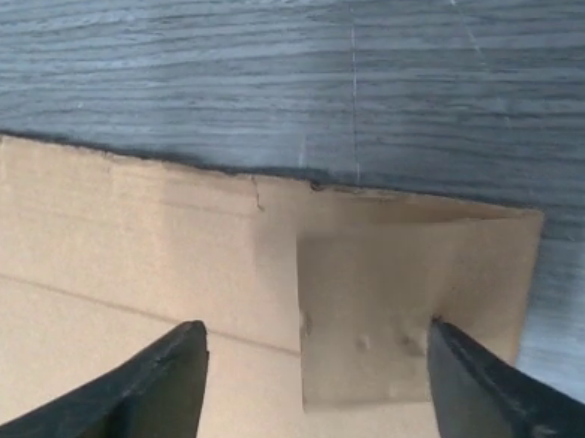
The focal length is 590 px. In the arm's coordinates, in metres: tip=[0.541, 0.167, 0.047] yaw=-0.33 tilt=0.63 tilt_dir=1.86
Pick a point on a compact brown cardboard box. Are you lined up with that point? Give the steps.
Compact brown cardboard box: at (21, 263)
Spot straight below the gripper: (318, 323)
Offset right in the picture: about -0.133 m
Offset up in the picture: about -0.013 m (measured in the arm's xy plane; from this camera angle, the point appears above the landing spot)
Picture right, in the arm's axes = (cos(yaw), sin(yaw)) = (cos(-0.33), sin(-0.33)) = (0.946, -0.324)
Picture up, in the arm's axes = (-sin(yaw), cos(yaw)) = (0.324, 0.946)
Move = offset right * picture right + offset up * picture up = -0.133 * (0.946, -0.324) + (-0.013) * (0.324, 0.946) = (-0.130, 0.031) m
New position = tip + move = (0.541, 0.167) + (-0.130, 0.031) = (0.411, 0.198) m
Length of the move = sqrt((-0.130)^2 + 0.031^2) = 0.134 m
Lined up (within 0.02 m)? 0.134 >= 0.02, so no
